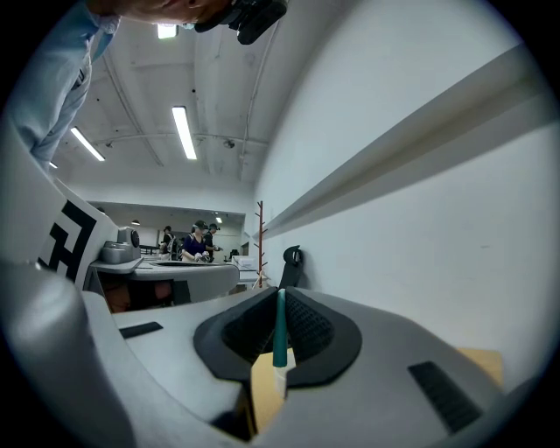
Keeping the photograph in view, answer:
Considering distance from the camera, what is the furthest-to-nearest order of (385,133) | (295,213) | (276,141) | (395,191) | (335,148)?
1. (276,141)
2. (295,213)
3. (335,148)
4. (395,191)
5. (385,133)

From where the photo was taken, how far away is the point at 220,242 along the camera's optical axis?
6.11 m

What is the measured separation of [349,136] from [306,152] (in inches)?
17.53

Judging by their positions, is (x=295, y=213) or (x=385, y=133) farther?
(x=295, y=213)

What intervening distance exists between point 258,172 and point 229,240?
4.30m

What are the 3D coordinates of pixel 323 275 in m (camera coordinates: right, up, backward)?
(0.301, -0.382, -0.888)

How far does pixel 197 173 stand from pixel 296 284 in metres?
4.00

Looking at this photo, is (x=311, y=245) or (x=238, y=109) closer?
(x=311, y=245)

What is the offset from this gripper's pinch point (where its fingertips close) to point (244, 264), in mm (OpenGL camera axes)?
(-624, -676, -2050)

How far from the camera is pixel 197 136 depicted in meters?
2.02

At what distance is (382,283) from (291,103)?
2.01 meters

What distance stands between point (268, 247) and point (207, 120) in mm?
2577

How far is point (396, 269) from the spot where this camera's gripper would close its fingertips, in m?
0.60

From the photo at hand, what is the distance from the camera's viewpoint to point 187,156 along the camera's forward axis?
7.036 ft

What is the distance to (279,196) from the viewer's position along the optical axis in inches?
57.47

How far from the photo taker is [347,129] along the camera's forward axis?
543 millimetres

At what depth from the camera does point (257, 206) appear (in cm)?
275.2

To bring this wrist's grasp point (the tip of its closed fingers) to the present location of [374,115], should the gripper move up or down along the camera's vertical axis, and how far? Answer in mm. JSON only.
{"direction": "up", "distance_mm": 493}

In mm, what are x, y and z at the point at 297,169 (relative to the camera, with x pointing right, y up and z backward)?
(133, 452, -1077)

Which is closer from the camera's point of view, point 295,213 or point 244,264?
point 295,213

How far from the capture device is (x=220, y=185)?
3493mm

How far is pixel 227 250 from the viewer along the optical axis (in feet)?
20.14

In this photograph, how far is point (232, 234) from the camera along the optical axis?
6.39 m

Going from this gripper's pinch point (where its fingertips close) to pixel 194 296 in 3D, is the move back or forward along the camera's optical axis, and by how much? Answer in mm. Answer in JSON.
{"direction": "back", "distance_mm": 28}

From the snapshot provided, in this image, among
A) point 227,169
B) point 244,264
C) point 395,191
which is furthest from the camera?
point 227,169

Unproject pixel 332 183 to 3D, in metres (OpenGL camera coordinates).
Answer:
(0.318, 0.241, -0.768)

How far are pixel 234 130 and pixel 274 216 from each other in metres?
2.07
